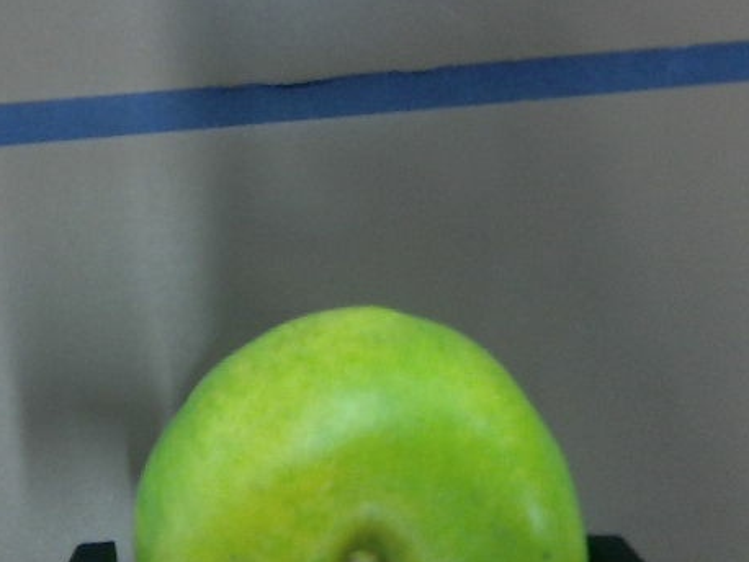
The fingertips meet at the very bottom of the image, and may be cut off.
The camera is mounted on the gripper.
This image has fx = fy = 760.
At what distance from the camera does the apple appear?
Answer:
It's roughly 4.9 inches from the lens.
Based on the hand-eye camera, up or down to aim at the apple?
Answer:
Up from the camera's view.
